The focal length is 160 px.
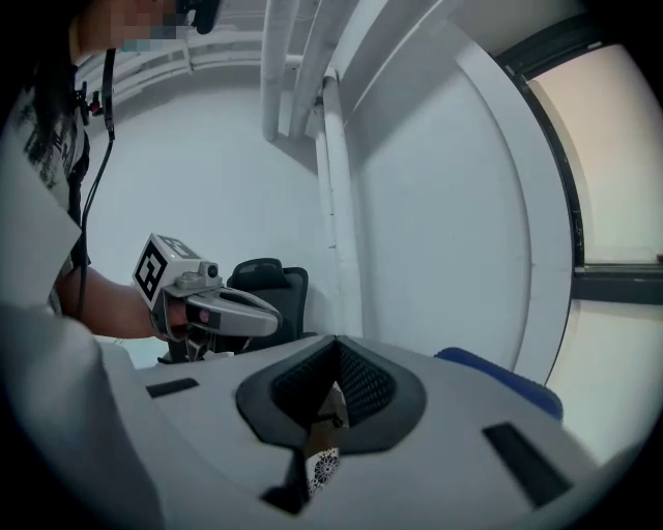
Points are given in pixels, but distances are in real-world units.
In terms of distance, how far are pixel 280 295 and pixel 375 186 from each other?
31.34 inches

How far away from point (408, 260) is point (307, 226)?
2.519 feet

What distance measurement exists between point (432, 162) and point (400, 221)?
257 mm

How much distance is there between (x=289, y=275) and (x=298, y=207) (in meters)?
0.515

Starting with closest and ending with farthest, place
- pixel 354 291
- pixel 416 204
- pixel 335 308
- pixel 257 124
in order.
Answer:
pixel 416 204 < pixel 354 291 < pixel 335 308 < pixel 257 124

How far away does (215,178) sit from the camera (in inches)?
34.33

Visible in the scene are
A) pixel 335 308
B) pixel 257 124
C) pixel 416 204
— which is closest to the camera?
pixel 416 204

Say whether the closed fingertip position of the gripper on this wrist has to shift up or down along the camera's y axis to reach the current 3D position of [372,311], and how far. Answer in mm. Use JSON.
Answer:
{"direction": "down", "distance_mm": 243}

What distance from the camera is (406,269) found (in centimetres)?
61.0

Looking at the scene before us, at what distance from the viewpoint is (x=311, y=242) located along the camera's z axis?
1130 mm

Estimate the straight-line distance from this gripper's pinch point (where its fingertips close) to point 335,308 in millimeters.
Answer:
726

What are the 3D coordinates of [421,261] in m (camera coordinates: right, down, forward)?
(0.319, -0.002, 0.534)

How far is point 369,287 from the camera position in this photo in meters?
0.907

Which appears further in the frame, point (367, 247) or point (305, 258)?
point (305, 258)

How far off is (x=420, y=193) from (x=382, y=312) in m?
0.607

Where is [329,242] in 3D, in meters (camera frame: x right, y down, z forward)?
(-0.023, -0.094, 0.753)

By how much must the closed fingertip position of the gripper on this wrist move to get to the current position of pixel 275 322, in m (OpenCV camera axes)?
(-0.057, 0.012, 0.049)

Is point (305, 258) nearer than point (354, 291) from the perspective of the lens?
No

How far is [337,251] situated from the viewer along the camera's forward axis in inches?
26.01

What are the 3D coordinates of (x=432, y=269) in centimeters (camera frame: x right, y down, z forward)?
(33.8, 2.7, 48.9)

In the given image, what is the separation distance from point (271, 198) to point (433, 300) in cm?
112.7

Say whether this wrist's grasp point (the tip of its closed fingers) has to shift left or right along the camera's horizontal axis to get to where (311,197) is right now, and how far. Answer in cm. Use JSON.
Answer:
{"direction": "left", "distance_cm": 17.0}

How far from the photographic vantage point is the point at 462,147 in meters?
0.302

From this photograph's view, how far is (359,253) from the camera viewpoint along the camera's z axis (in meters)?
0.917

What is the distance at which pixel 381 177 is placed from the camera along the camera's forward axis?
0.667 metres

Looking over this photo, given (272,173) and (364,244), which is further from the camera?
(272,173)

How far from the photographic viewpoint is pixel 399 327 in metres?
0.681
